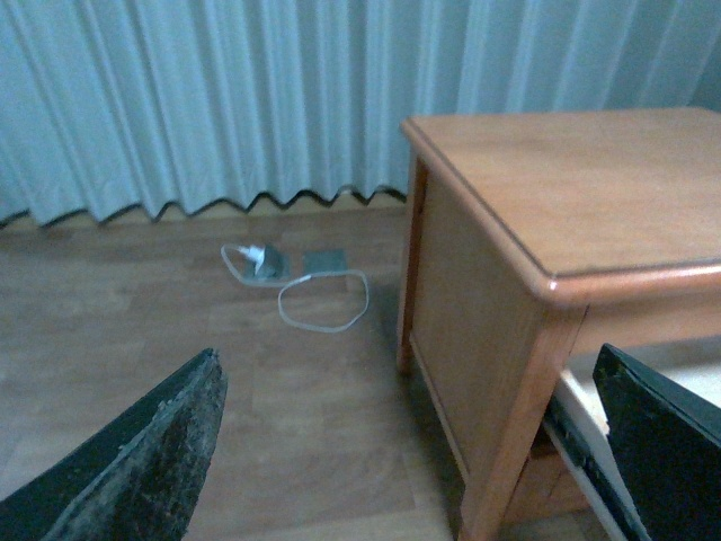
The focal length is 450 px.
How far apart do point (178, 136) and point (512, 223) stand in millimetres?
1263

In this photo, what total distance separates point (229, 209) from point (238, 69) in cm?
48.8

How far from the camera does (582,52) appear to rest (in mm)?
1448

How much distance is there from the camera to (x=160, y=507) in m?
0.076

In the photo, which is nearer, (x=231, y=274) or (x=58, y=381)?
(x=58, y=381)

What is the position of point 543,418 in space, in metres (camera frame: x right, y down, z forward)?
(0.183, 0.141, 0.447)

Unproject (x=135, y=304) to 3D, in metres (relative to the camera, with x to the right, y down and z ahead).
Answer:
(-0.574, 0.071, 1.142)

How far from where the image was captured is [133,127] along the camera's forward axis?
1.335 metres

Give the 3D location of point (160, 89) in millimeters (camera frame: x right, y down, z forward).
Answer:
(-570, -534, 1271)

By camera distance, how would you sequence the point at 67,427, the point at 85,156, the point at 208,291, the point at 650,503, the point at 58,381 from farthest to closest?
1. the point at 85,156
2. the point at 208,291
3. the point at 58,381
4. the point at 67,427
5. the point at 650,503

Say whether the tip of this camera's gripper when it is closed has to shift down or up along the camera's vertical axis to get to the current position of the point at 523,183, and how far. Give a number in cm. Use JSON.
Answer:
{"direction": "up", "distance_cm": 11.9}

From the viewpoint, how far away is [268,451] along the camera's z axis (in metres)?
0.805

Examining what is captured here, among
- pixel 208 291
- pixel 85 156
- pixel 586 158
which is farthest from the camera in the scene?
pixel 85 156

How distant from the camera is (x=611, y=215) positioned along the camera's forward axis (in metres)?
0.400

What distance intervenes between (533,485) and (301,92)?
48.81 inches

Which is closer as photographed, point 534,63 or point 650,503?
point 650,503

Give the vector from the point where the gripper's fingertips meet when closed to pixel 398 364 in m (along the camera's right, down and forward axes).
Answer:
(0.072, 0.165, 0.859)

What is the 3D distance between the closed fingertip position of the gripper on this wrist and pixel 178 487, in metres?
0.050

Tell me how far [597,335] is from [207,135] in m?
1.319

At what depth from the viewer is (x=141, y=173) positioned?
1.412m

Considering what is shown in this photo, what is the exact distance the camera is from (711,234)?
1.209 feet

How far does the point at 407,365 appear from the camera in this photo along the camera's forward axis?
0.951m

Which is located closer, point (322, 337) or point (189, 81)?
point (322, 337)

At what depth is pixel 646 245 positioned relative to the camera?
1.167ft

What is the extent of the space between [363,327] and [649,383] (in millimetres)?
1008

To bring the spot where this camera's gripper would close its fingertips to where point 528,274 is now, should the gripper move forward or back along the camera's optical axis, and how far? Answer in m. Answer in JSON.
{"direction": "forward", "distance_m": 0.237}

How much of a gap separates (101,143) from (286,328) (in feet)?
2.771
